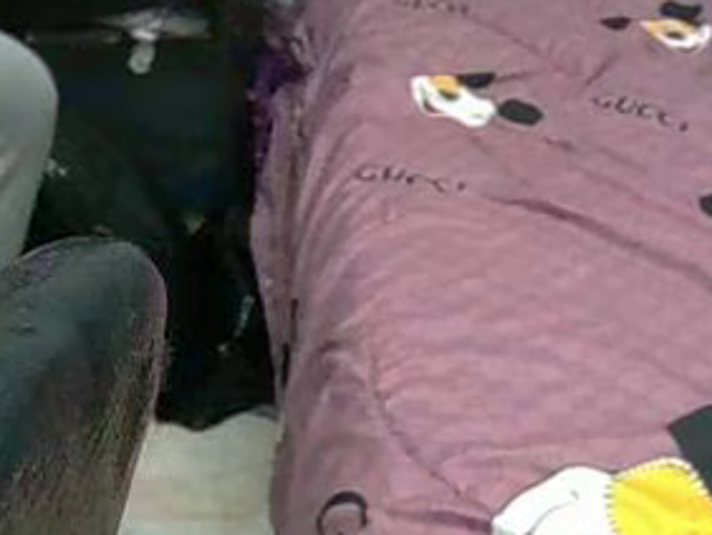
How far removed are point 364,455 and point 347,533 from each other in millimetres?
53

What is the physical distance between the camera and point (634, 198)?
0.85 meters

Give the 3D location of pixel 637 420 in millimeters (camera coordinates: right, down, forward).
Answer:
(169, 92, 616)

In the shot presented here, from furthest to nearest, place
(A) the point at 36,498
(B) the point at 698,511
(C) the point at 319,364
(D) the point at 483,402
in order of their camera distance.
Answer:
(C) the point at 319,364 > (D) the point at 483,402 > (B) the point at 698,511 > (A) the point at 36,498

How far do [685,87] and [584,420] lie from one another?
0.55 meters

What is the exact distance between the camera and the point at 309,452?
2.194 feet

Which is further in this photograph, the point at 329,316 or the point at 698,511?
the point at 329,316

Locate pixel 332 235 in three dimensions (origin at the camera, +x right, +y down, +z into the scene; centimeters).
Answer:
(-2.0, -2.6, 84.2)

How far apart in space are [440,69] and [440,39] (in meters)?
0.08

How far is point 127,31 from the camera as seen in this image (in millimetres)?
1195

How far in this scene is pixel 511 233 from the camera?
801 millimetres

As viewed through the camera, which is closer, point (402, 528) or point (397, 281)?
point (402, 528)

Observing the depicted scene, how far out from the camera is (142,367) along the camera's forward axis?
98 mm

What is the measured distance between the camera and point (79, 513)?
0.08 m

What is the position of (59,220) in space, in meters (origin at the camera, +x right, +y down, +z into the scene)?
(-0.322, -0.051, 1.141)

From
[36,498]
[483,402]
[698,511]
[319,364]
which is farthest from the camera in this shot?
[319,364]

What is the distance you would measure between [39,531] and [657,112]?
99.5 centimetres

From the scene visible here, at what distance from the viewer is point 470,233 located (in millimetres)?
801

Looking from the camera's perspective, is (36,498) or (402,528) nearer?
(36,498)

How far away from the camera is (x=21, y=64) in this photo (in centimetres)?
93.0

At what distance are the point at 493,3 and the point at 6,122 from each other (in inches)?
23.17

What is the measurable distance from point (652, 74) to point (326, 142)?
36.3cm

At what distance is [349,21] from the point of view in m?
1.19
